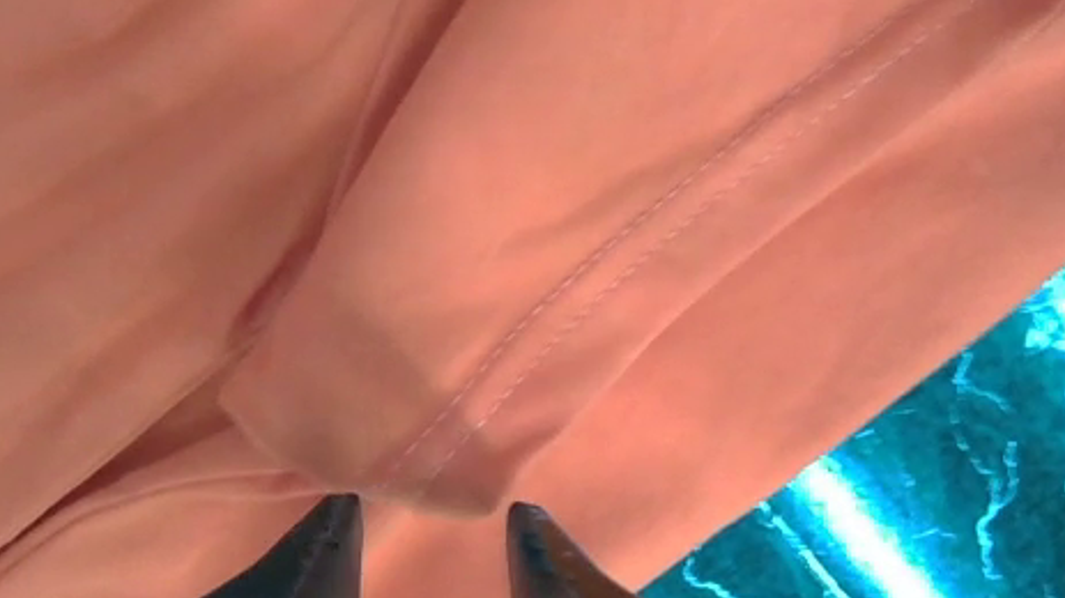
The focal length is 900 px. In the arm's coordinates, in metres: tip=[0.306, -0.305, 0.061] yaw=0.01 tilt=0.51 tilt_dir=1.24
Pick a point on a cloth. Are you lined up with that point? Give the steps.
Cloth: pixel (173, 194)
Where the gripper would land: (406, 444)
Offset right in the image ~ -0.041 m
Offset up in the image ~ 0.047 m
Image right, in the arm's axes = (cos(yaw), sin(yaw)) = (cos(0.01), sin(0.01)) = (1.000, 0.010)
Image up, in the arm's axes = (-sin(yaw), cos(yaw)) = (-0.010, 1.000)
Move = offset right * image right + offset up * image up = -0.041 * (1.000, 0.010) + 0.047 * (-0.010, 1.000) = (-0.041, 0.047) m
Target = tip + move = (0.306, -0.305) + (-0.041, 0.047) = (0.265, -0.258) m
Distance to move = sqrt((-0.041)**2 + 0.047**2) = 0.062 m
Lined up (within 0.02 m)? 0.062 >= 0.02, so no
